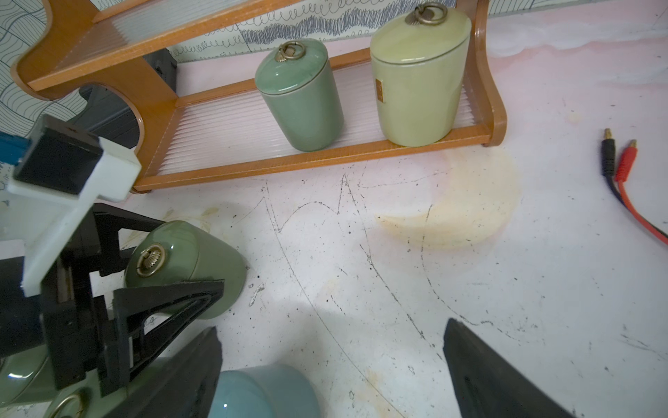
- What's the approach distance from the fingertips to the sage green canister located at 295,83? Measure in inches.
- It's 7.1 inches.
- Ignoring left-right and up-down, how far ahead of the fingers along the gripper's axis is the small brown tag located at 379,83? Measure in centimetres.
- It's 16.9 centimetres.
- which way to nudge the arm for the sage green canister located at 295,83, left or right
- From what I can see, left.
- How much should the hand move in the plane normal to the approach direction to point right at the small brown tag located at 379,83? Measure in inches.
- It's 1.6 inches right and 3.3 inches up.
